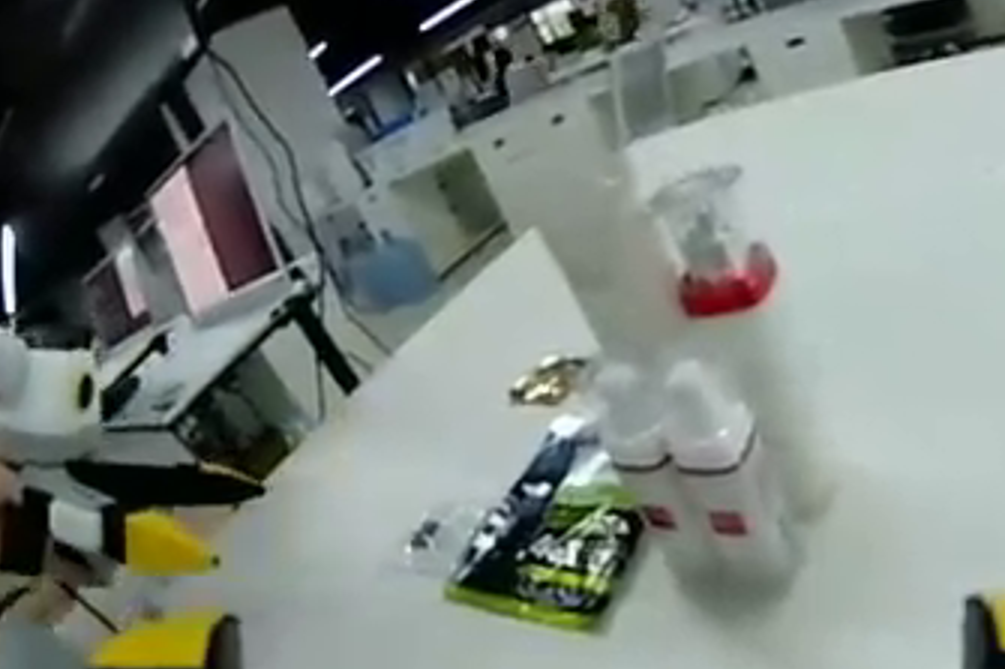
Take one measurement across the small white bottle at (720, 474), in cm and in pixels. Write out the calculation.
Actual size ≈ 3.4 cm
Edges: (681, 490), (765, 458)
Size in the image = √((765 − 681)² + (490 − 458)²) = 90 px
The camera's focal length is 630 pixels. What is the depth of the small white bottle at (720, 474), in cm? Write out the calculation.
Depth = focal length × actual size / size in the image = 630 × 3.4 / 90 = 23.8 cm
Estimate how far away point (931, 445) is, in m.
0.28
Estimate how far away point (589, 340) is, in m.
0.56
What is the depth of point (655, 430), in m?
0.24
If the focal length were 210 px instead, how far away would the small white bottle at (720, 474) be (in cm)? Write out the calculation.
Depth = focal length × actual size / size in the image = 210 × 3.4 / 90 = 7.9 cm
